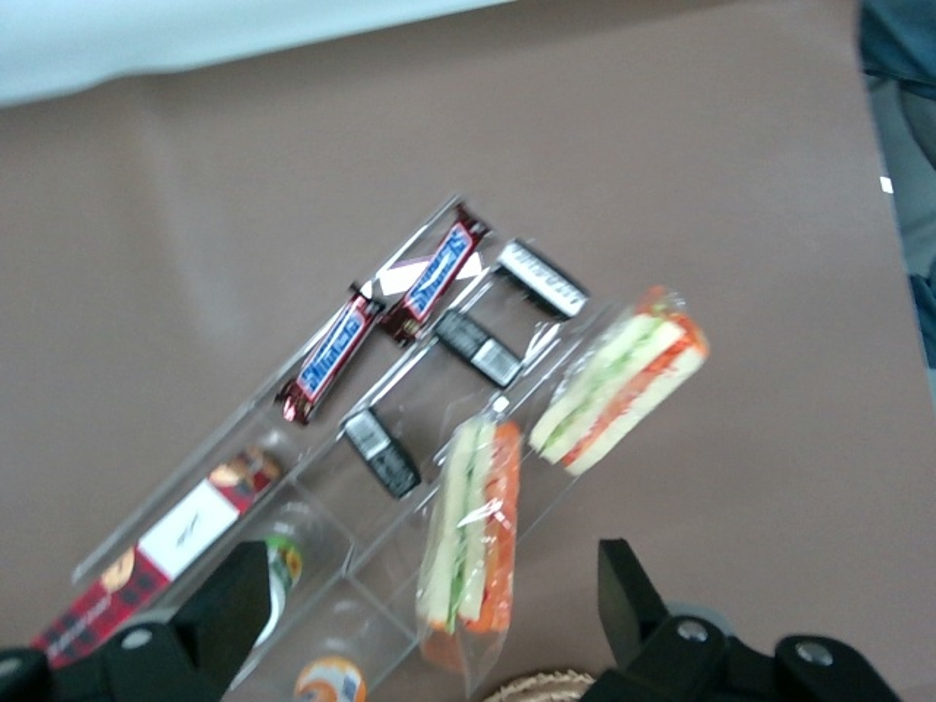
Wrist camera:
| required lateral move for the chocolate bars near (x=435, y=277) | left |
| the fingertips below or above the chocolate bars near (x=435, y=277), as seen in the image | below |
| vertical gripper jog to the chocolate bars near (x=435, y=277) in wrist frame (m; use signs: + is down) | -0.074 |
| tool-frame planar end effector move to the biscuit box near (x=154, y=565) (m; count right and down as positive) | [-0.248, 0.154] |
